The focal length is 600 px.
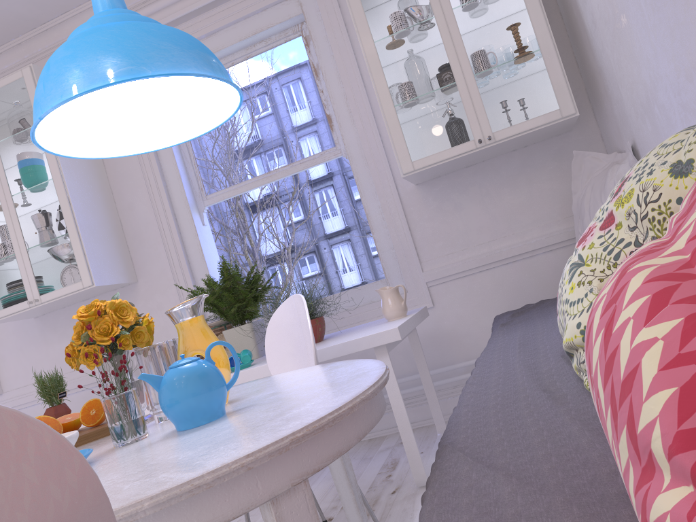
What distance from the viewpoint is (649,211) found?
3.51 feet

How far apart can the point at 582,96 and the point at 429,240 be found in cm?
104

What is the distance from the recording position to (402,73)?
282 cm

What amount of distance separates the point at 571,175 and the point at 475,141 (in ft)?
2.00

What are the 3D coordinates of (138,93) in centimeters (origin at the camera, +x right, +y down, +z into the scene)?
(-65, -52, 187)

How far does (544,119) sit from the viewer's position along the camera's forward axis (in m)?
2.65

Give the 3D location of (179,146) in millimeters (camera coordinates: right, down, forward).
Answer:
(-1045, -709, 3731)

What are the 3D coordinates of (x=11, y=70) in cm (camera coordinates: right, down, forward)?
(-217, -123, 389)

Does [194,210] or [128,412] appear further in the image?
[194,210]

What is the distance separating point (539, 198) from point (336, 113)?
119 cm

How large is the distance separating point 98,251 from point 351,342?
188 centimetres

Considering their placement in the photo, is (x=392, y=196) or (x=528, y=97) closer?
(x=528, y=97)

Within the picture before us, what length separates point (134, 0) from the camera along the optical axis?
362cm

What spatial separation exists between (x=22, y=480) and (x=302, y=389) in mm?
853

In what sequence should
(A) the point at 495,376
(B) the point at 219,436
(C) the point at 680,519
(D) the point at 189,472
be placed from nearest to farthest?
(C) the point at 680,519 < (D) the point at 189,472 < (B) the point at 219,436 < (A) the point at 495,376

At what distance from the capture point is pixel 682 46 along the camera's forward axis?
5.05 feet

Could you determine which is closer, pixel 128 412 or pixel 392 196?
pixel 128 412

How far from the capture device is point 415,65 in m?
2.80

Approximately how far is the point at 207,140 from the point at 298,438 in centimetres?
310

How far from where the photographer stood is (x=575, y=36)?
282cm

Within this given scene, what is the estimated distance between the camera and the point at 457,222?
10.4 feet

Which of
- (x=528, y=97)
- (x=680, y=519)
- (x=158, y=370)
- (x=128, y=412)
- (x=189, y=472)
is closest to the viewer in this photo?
(x=680, y=519)

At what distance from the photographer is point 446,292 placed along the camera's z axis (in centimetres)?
319
